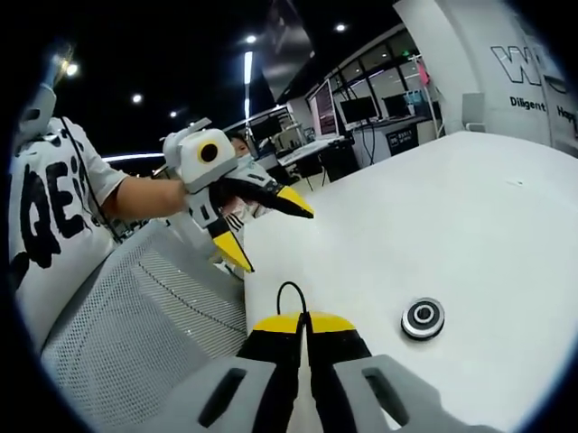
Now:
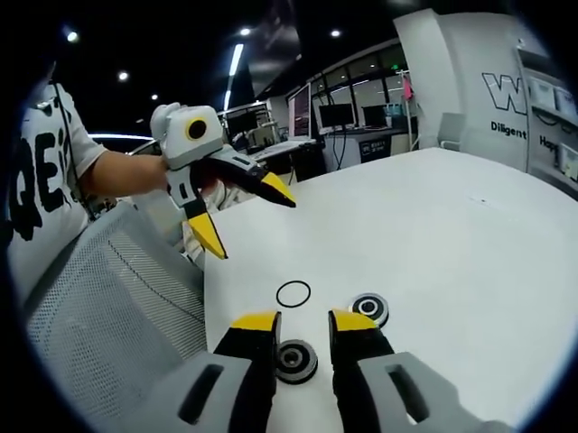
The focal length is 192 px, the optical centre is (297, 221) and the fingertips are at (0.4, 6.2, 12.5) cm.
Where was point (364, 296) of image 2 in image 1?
[419, 301]
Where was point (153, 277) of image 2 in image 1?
[189, 292]
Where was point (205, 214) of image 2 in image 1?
[228, 232]
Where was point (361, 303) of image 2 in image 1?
[417, 309]
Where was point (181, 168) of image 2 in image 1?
[200, 190]
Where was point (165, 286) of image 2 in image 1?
[202, 301]
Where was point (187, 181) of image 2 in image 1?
[207, 203]
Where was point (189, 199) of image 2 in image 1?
[211, 220]
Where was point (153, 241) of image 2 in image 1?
[187, 257]
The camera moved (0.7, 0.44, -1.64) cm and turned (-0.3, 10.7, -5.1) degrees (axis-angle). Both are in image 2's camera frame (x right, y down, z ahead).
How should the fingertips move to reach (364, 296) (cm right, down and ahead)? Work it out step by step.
In image 1: (419, 301)
Lens distortion: too large to triangulate
Depth by eye: about 17.8 cm
Right of the camera: about 6.8 cm
Down from the camera: about 7.7 cm
Offset = (right, down, depth) - fingertips = (6.8, 7.7, 17.8) - (0.4, 6.2, 12.5) = (6.4, 1.5, 5.3) cm
Between the fingers? no
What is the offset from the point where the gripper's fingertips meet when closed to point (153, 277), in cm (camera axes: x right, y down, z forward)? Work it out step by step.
In image 1: (189, 292)
Lens distortion: too large to triangulate
Depth by eye: about 20.9 cm
Right of the camera: about -20.7 cm
Down from the camera: about 8.0 cm
Offset = (right, down, depth) - fingertips = (-20.7, 8.0, 20.9) - (0.4, 6.2, 12.5) = (-21.1, 1.8, 8.4) cm
Between the fingers? no
